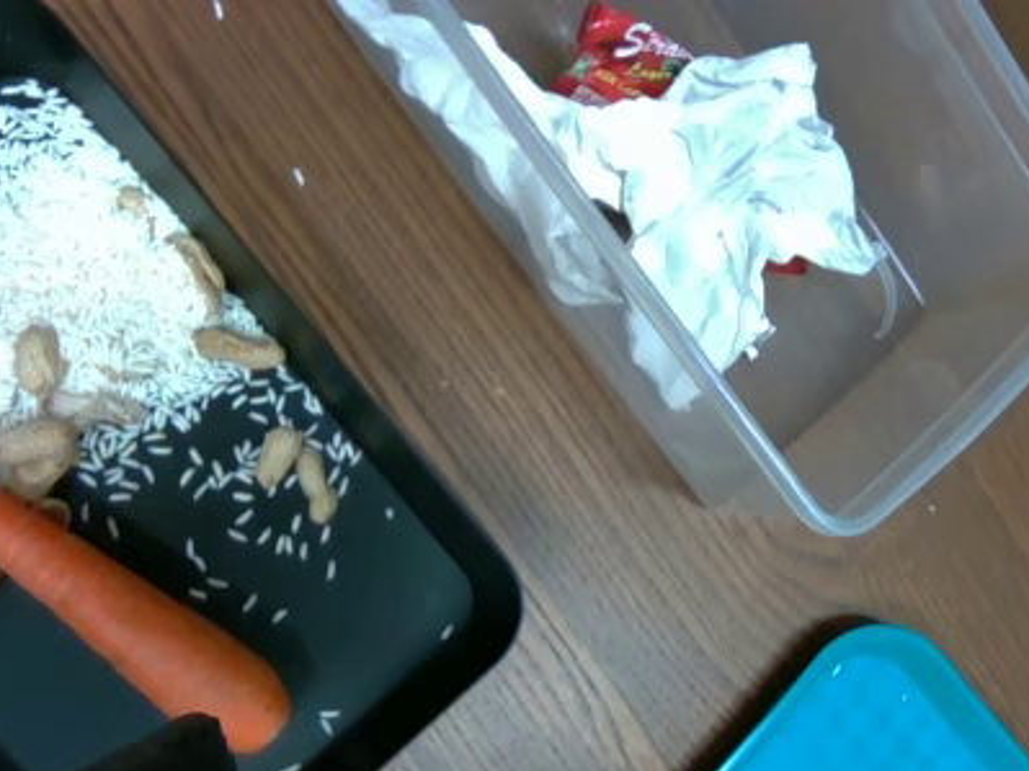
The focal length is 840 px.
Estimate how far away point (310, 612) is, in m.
0.304
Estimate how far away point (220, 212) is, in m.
0.306
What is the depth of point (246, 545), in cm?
29.8
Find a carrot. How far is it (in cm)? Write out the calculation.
Location: (171, 653)
Opposite edges: (73, 629), (120, 565)
Size in the image = sqrt((120 - 73)**2 + (629 - 565)**2) = 79 px
Actual size ~ 2.4 cm
Distance = focal length * actual size / size in the image = 840 * 2.4 / 79 = 25.5 cm
